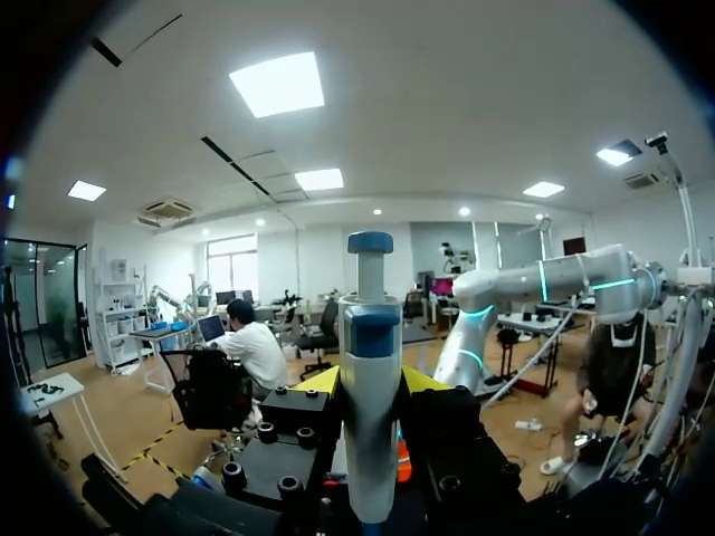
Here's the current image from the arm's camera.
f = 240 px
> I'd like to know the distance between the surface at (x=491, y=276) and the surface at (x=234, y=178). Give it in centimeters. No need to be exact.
roughly 306 cm
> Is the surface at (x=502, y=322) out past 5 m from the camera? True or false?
false
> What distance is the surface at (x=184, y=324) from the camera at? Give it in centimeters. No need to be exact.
roughly 239 cm
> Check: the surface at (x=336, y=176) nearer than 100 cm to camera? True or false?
false
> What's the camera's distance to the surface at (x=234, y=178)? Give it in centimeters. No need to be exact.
roughly 246 cm
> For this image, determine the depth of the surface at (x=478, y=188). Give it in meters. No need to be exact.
roughly 3.49 m
